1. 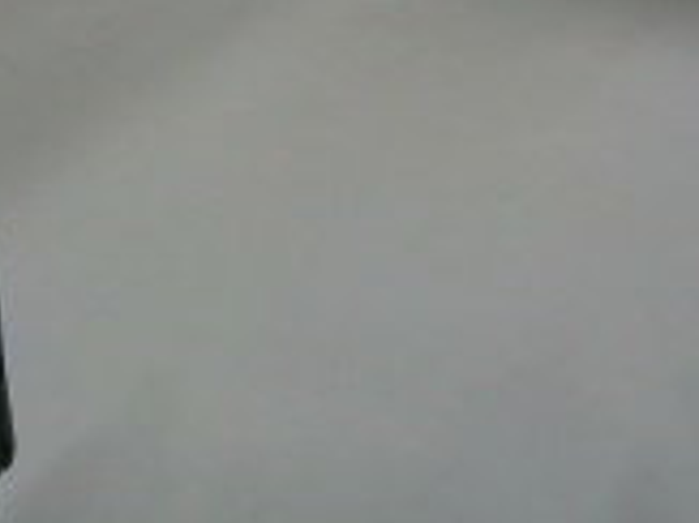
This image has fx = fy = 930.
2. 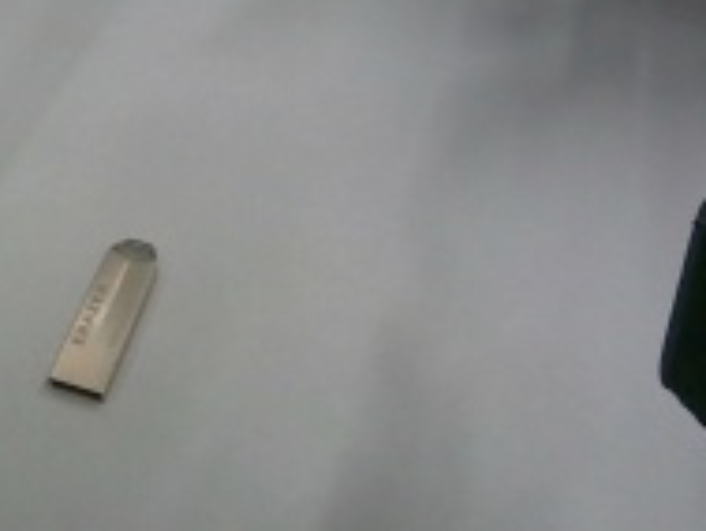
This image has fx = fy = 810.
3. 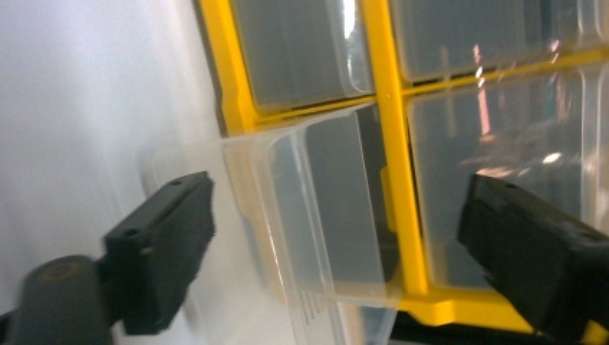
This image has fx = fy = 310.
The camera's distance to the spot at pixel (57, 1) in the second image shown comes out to 22.9 cm.
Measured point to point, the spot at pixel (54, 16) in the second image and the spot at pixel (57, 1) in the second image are 0.8 cm apart.
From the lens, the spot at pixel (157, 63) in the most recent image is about 17.2 cm away.
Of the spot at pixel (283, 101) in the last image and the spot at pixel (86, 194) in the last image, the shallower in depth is the spot at pixel (86, 194) in the last image.
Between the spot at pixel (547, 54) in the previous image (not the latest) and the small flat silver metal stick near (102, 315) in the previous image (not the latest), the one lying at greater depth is the spot at pixel (547, 54) in the previous image (not the latest).
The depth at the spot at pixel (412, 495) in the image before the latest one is 15.8 cm.
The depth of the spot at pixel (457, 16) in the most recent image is 14.7 cm.
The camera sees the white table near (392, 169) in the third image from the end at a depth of 21.8 cm.
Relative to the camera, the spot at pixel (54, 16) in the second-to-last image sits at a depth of 22.4 cm.
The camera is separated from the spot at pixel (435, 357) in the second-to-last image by 17.7 cm.
